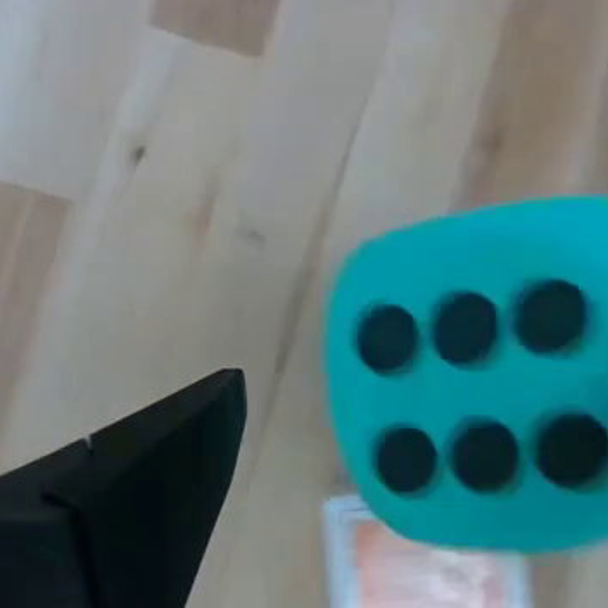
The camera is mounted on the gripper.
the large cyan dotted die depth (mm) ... 121
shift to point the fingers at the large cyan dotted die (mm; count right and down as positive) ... 13, -6
